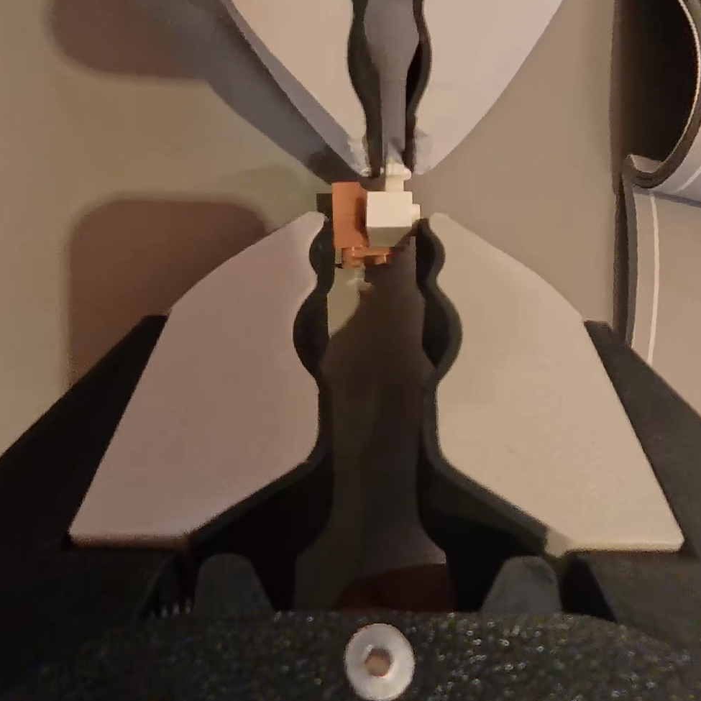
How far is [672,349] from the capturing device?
15.9 cm

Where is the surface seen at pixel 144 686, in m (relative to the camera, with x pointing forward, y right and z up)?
(0.054, -0.017, -0.027)

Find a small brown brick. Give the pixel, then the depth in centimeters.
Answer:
(346, 213), 13.0 centimeters

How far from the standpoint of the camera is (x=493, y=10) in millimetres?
90

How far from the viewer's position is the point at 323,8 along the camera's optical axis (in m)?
0.092

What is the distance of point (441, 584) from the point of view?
0.147 m

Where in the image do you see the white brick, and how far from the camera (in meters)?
[390,208], 0.122 meters

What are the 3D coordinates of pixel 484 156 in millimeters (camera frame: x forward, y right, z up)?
(161, 40, 58)

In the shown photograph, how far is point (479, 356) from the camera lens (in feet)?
0.289

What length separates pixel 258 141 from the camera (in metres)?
0.151

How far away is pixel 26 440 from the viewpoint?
78 mm

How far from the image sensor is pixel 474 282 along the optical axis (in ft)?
0.333
